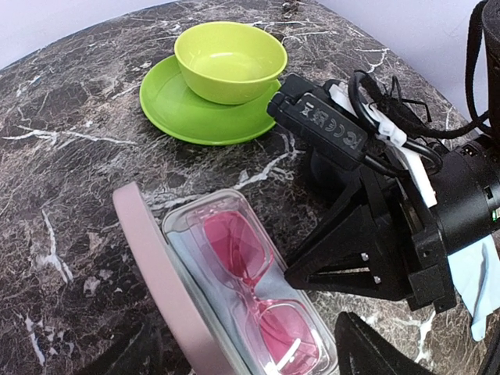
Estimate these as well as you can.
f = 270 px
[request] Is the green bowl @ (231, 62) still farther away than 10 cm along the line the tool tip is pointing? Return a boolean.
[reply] true
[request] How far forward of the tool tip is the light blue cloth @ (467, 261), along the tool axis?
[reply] ~113 mm
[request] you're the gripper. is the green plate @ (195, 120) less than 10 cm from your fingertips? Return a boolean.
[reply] false
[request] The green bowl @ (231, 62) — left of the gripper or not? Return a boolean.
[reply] true
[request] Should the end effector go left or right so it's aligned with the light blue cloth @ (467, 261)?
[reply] right
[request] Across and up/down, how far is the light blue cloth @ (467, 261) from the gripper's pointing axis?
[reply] 258 mm right and 83 mm down
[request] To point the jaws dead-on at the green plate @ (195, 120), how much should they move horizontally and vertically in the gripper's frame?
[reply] 50 mm left and 45 mm up
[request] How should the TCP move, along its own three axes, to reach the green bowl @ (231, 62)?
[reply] 17 mm left, 104 mm up and 259 mm forward
